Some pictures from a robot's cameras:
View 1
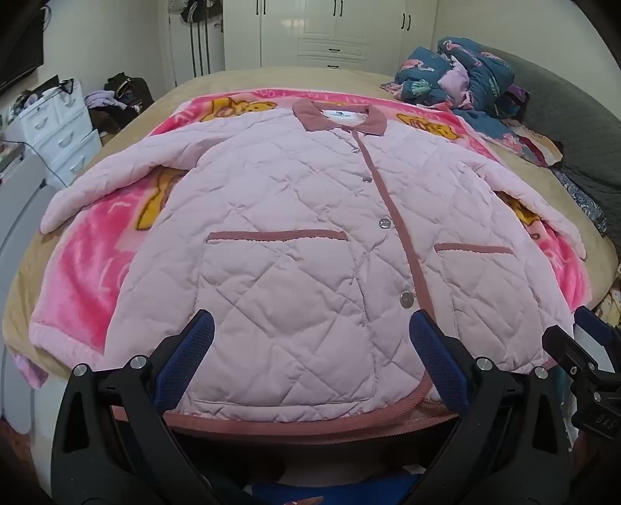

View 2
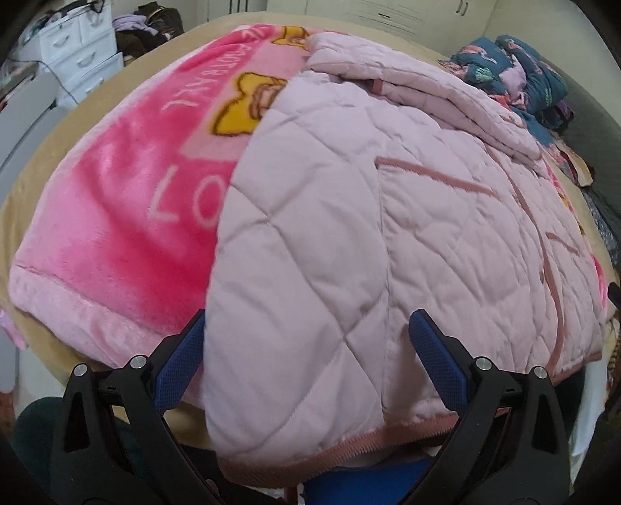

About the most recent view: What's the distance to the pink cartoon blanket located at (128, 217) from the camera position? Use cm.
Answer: I'd estimate 13.0 centimetres.
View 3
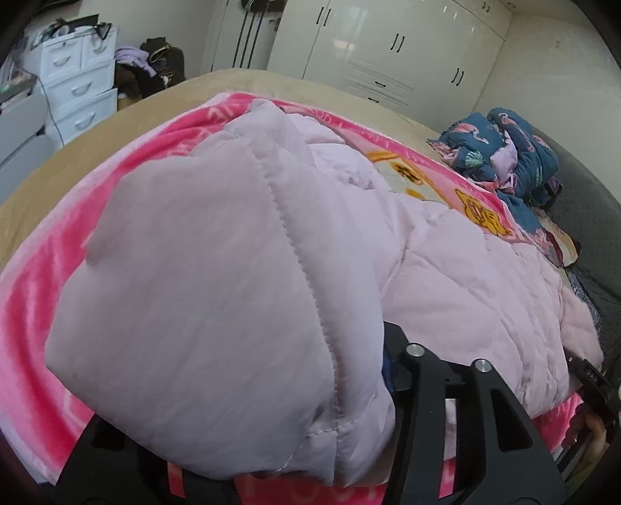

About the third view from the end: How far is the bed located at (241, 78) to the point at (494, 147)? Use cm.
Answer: Straight line: 130.7 centimetres.
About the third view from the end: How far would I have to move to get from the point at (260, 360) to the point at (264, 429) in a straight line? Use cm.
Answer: roughly 5.8 centimetres
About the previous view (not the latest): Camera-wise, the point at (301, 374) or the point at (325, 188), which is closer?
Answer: The nearer one is the point at (301, 374).
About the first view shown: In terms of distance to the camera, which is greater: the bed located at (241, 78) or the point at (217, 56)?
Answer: It would be the point at (217, 56).
